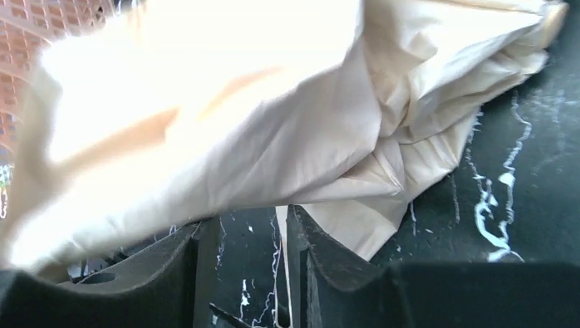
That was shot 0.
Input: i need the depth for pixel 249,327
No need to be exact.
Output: 35cm
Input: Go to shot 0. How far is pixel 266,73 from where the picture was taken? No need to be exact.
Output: 13cm
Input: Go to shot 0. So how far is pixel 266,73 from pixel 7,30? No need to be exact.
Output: 51cm
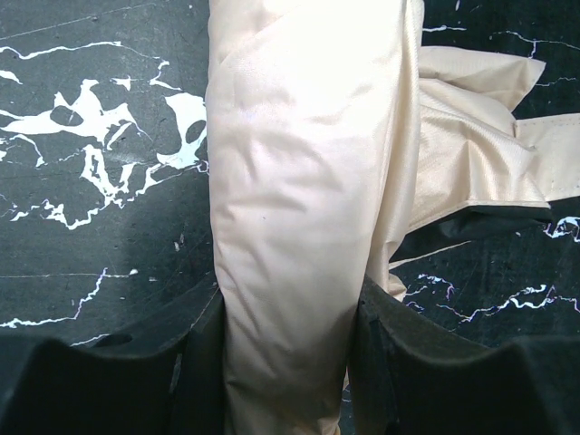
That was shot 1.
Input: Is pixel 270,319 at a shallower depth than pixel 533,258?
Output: Yes
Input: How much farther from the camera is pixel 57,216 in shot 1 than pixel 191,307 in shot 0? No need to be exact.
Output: 5cm
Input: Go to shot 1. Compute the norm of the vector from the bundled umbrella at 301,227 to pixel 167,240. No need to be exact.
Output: 7cm
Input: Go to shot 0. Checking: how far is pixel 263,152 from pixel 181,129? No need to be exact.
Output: 3cm
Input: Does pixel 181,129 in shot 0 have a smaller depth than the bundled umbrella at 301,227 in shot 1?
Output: No
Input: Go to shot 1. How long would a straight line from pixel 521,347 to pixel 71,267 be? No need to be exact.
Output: 14cm
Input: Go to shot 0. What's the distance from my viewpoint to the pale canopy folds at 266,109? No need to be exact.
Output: 12cm
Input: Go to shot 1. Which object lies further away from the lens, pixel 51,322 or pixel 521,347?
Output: Pixel 51,322
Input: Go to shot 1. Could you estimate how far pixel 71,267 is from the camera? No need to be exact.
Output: 14cm
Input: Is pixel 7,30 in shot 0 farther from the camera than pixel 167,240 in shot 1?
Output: Yes
